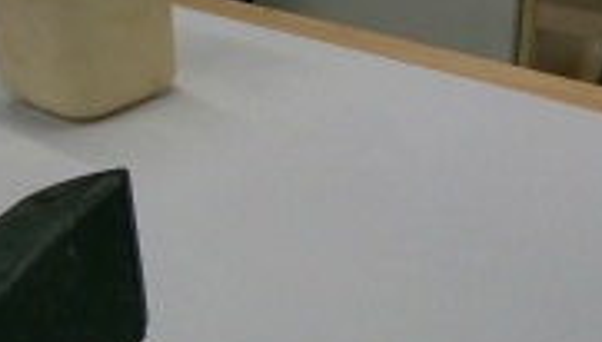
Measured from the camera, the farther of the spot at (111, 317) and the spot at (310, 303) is the spot at (310, 303).
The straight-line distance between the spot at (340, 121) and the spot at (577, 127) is 137mm.
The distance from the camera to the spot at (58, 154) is 395mm.
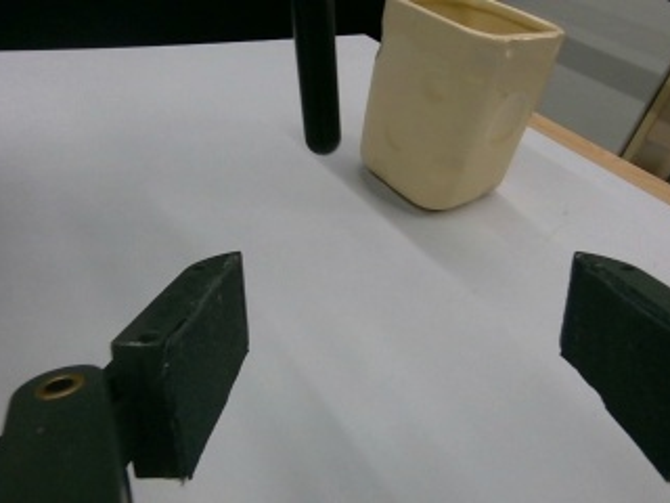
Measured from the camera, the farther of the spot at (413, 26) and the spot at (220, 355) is the spot at (413, 26).
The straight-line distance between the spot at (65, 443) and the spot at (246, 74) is 410mm.
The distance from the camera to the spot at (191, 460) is 73mm.
